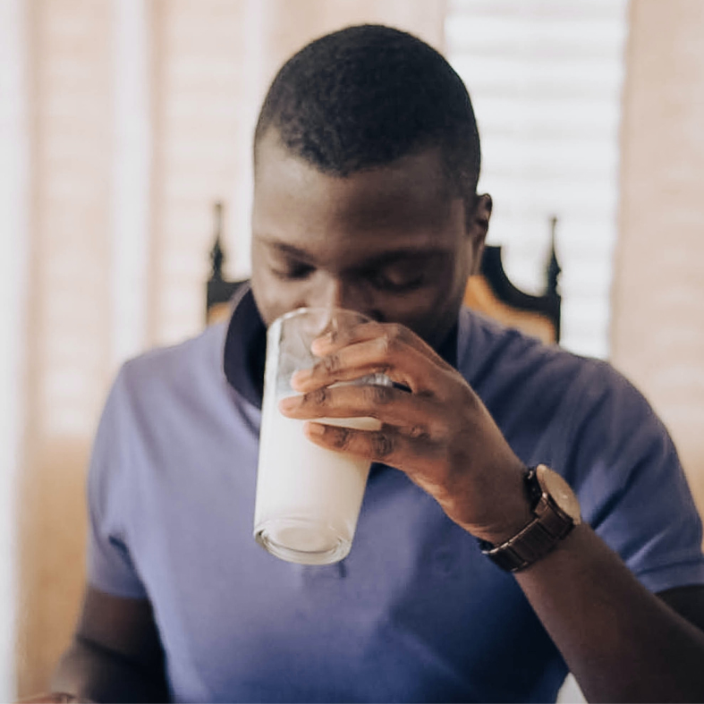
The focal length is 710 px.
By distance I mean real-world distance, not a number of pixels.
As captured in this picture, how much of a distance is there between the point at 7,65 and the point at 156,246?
0.53m

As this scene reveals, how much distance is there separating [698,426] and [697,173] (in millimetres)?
655

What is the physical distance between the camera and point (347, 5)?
5.90ft

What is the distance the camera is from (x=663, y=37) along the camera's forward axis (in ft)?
6.05

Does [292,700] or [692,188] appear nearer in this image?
[292,700]

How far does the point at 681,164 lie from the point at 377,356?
165 cm

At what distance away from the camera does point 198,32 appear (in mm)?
1814

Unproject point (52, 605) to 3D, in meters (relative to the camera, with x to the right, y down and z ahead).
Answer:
(-0.77, 0.65, 1.82)

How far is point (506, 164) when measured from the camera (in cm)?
189

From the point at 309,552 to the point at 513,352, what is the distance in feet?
1.39

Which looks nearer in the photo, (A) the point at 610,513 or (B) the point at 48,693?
(B) the point at 48,693

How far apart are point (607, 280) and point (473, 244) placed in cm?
124

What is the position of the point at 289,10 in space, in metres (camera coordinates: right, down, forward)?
(-0.16, -0.85, 1.77)

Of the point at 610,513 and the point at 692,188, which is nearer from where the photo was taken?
the point at 610,513

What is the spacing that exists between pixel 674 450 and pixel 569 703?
554mm

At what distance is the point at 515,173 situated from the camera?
74.9 inches

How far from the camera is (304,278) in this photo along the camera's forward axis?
2.27ft

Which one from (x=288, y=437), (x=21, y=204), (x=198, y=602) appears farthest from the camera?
(x=21, y=204)

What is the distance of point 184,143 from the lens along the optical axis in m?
1.81

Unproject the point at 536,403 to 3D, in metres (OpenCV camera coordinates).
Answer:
(0.22, 0.06, 0.83)

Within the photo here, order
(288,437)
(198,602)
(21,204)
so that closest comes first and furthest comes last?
(288,437) → (198,602) → (21,204)

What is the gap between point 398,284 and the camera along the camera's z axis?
0.69 meters

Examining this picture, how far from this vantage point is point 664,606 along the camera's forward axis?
2.10ft
